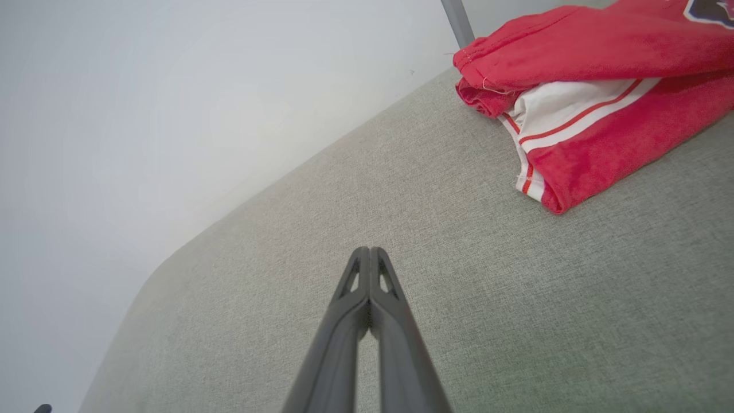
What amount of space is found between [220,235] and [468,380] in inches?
17.72

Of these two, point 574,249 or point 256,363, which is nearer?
point 574,249

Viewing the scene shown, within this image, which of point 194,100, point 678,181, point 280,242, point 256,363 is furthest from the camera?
point 194,100

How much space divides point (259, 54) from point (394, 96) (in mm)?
285

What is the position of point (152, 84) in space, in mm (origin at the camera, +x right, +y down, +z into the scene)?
(-405, -231, 523)

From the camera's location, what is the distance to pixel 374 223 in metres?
0.268

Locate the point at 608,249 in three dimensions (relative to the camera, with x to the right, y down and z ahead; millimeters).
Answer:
(137, 25, 156)

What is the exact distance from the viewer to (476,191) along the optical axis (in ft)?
0.743

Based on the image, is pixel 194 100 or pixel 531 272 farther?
pixel 194 100

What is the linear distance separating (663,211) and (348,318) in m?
0.189

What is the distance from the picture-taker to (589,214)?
6.72 inches

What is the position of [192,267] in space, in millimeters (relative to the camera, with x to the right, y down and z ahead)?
(-294, 105, 473)

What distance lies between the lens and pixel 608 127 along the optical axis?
0.603ft

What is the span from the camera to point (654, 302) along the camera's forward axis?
0.433ft

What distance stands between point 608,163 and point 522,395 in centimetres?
14.8

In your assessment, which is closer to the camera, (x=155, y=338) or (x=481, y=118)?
(x=481, y=118)

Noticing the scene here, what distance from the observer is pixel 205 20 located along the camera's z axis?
1.581 feet

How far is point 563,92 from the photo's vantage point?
193 mm

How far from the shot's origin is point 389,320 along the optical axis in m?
0.072

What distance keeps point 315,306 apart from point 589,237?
21.0 centimetres

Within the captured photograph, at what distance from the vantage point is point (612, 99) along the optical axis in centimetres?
19.1

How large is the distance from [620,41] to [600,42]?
0.039 ft

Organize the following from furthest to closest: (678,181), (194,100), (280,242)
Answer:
(194,100)
(280,242)
(678,181)
